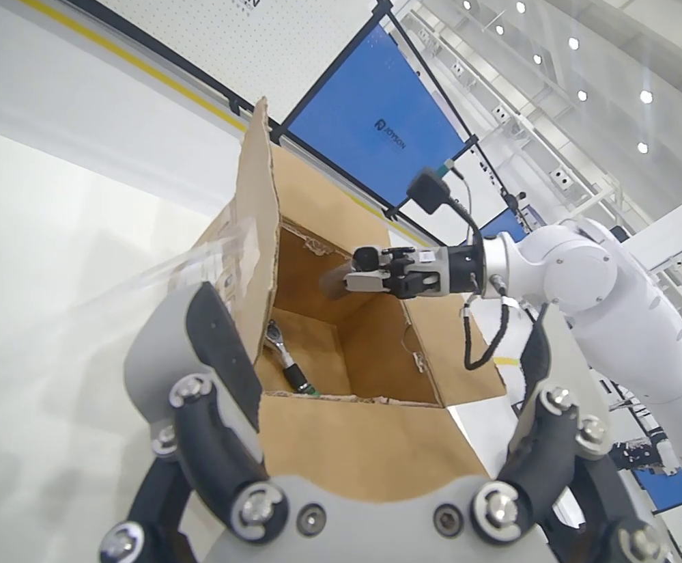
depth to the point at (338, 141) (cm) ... 263.7
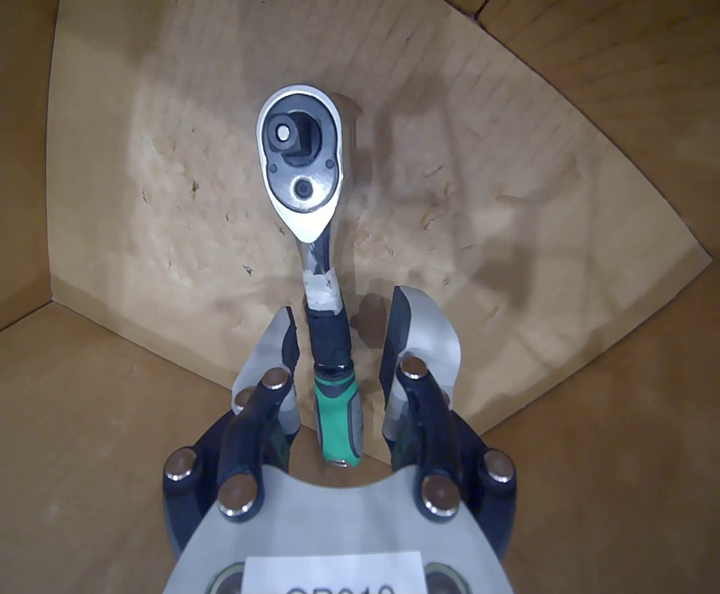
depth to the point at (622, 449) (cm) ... 11.5
